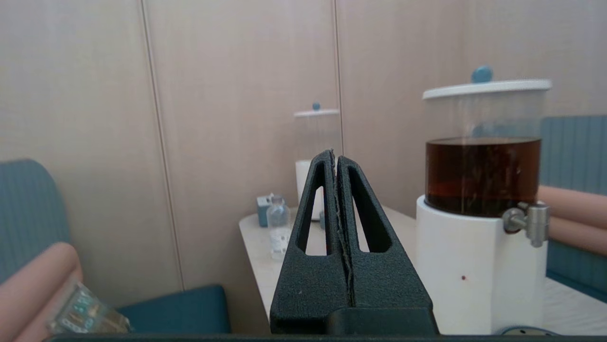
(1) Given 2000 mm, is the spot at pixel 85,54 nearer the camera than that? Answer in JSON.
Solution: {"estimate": true}
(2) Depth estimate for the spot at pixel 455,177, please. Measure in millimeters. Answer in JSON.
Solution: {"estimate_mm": 496}
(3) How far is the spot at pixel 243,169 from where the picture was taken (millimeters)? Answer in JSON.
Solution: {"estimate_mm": 1373}
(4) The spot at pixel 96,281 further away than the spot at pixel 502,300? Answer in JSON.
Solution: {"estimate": true}
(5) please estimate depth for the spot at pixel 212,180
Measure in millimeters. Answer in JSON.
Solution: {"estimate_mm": 1330}
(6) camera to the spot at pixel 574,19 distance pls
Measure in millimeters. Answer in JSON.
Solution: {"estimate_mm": 1193}
